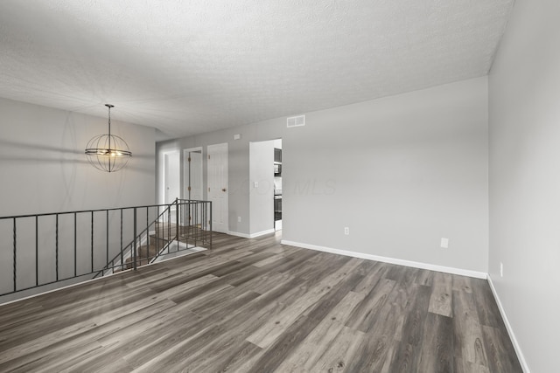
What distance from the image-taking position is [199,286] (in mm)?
2900

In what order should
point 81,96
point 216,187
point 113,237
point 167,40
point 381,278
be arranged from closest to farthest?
point 167,40, point 381,278, point 81,96, point 113,237, point 216,187

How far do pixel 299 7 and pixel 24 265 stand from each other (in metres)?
5.68

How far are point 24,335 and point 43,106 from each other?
410cm

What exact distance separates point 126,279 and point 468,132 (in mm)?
4851

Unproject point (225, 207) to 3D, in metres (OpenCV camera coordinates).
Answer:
(-1.35, 0.52, 6.01)

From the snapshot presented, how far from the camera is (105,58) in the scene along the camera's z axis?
2613 millimetres

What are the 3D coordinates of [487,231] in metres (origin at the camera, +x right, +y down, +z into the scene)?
(2.64, 0.57, 3.09)

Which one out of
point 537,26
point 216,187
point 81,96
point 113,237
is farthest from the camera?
point 216,187

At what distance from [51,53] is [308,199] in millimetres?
3958

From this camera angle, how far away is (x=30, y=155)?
13.7ft

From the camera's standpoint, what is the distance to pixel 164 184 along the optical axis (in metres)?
8.05

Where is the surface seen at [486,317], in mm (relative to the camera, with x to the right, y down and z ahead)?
(1911, 1217, 2254)

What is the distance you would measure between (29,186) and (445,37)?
248 inches

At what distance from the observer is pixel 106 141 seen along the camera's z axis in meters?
5.14

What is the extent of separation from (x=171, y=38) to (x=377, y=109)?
3.04 metres

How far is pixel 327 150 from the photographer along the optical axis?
4.39 meters

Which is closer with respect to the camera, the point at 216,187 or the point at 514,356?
the point at 514,356

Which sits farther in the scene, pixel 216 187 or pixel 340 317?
pixel 216 187

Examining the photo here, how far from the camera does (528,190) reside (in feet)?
5.20

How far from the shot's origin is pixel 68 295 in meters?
2.65

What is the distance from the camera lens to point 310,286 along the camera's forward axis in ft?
9.59

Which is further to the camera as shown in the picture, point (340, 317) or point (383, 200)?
point (383, 200)
